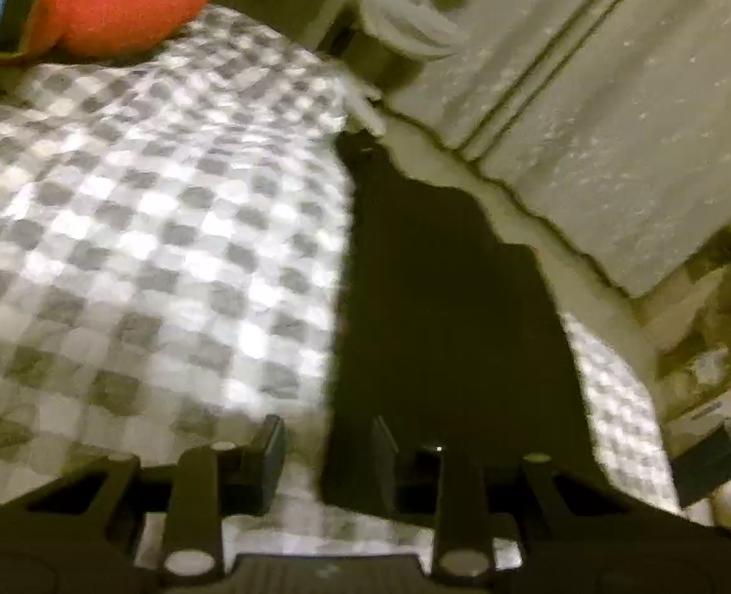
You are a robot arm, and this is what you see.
From the viewpoint of this shot, is the point at [310, 159] under 20 cm away?
No
Estimate how far from the lens the point at [399, 293] is. (Unit: centimeters)
Around 29.1 cm
Depth to the point at [293, 564], please. (Unit: centimeters)
Around 5.8 cm
Depth estimate for the point at [209, 349], please. (Unit: centimeters)
Around 19.6 cm
which is nearer, the point at [711, 357] or the point at [668, 338]
The point at [711, 357]
Need depth of the point at [730, 291] from the camera. (Unit: centimeters)
Around 185.9 cm
Estimate the true distance between the point at [668, 338] and the point at [399, 293]. (Unit: centimeters)
Around 238.1 cm
